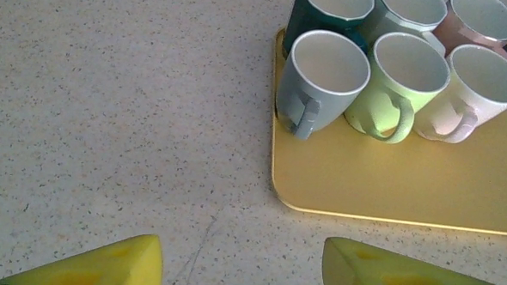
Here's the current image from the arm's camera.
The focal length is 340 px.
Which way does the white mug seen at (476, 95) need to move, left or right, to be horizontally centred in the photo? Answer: Left
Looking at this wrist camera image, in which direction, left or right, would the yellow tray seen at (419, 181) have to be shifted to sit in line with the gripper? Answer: Left
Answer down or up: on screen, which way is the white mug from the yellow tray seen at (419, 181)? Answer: Up
